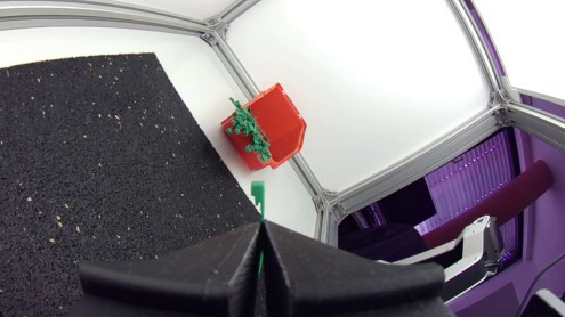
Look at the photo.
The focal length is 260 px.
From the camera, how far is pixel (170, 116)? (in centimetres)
It's roughly 39.5 centimetres from the lens.

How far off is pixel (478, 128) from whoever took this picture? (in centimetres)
68.6 centimetres from the camera.

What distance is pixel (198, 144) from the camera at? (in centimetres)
Looks like 42.9 centimetres.

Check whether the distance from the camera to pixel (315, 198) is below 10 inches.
no

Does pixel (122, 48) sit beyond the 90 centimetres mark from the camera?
no

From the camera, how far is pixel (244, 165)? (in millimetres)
Roughly 563 millimetres from the viewpoint.

